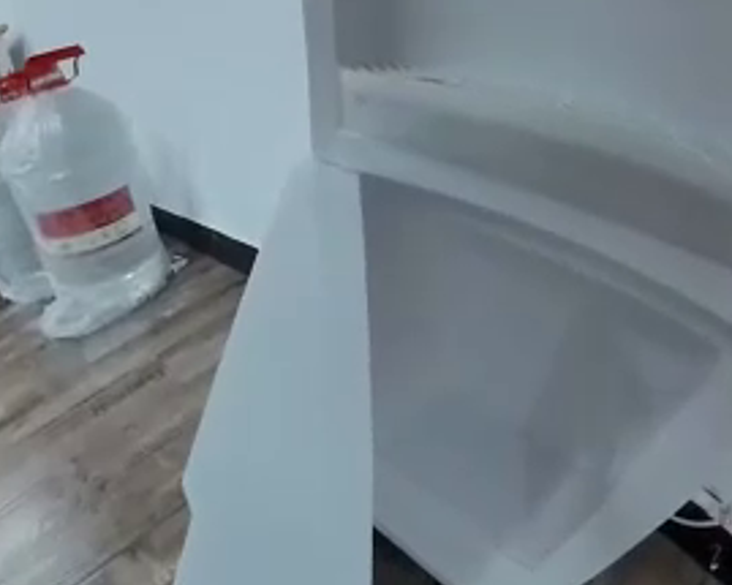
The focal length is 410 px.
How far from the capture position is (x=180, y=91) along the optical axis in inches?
31.11

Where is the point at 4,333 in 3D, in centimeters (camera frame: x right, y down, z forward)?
(-80.7, 3.4, 72.0)

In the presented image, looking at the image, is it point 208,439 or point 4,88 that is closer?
point 208,439

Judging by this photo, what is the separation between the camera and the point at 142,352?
673 millimetres

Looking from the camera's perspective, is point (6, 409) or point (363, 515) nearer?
point (363, 515)

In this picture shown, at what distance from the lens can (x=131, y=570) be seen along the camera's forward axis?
33.9cm

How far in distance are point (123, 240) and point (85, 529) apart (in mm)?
557

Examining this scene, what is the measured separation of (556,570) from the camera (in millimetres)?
304

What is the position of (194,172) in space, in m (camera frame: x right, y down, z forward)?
(-0.360, -0.279, 0.882)

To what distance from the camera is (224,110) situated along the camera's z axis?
0.737 m

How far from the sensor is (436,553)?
0.372m

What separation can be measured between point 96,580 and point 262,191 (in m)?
0.684

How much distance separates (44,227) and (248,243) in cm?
40.5

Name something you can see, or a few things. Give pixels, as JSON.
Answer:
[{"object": "cabinet", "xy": [572, 379]}, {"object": "door", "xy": [287, 433]}]

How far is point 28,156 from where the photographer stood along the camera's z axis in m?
0.594

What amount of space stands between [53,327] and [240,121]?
0.541 metres

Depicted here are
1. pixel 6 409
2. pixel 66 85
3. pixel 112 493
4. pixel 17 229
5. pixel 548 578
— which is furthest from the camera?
pixel 17 229

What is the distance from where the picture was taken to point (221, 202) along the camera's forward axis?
2.819ft
